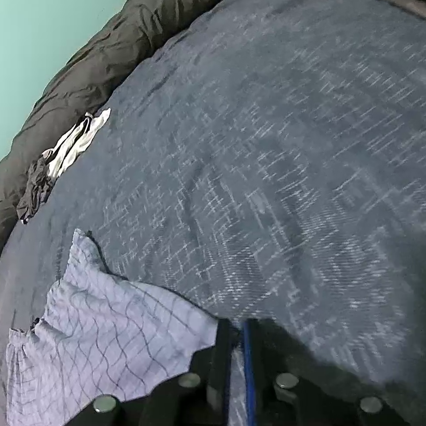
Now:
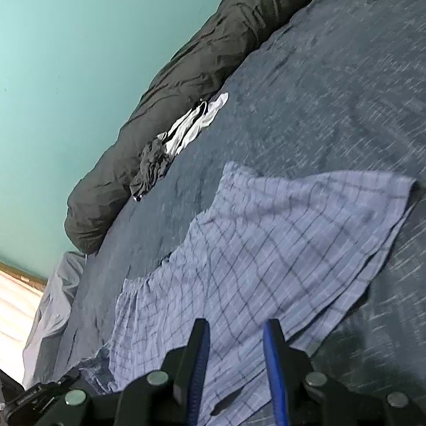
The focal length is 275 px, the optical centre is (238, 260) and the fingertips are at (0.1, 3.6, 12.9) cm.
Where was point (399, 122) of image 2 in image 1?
[230, 230]
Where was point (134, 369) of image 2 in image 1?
out of view
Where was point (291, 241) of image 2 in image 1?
[115, 355]
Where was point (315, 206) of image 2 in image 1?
[134, 321]
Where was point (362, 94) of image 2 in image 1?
[207, 166]
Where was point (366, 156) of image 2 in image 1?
[184, 274]
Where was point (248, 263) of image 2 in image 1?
[85, 363]
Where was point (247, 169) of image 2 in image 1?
[89, 245]
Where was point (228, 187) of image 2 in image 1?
[75, 262]
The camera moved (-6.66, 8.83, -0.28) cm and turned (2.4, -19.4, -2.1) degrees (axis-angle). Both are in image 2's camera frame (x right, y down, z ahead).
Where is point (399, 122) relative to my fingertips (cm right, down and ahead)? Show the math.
Match in image 1: (230, 230)
Lens distortion: too large to triangulate
Depth ≈ 15.2 cm
Right of the camera ≈ 11.5 cm
Down from the camera ≈ -9.8 cm
From the fingertips = (right, down, depth) - fingertips = (11.5, -9.8, 15.2) - (0.1, 3.6, 12.9) = (11.4, -13.4, 2.3) cm
Would the fingertips close on that exact spot? no
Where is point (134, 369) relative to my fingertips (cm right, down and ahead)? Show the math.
Match in image 1: out of view, so can't triangulate
Depth ≈ 30.4 cm
Right of the camera ≈ -12.9 cm
Down from the camera ≈ 13.5 cm
From the fingertips = (right, down, depth) - fingertips = (-12.9, 13.5, 30.4) - (0.1, 3.6, 12.9) = (-13.0, 9.9, 17.5) cm
Would the fingertips close on that exact spot? no
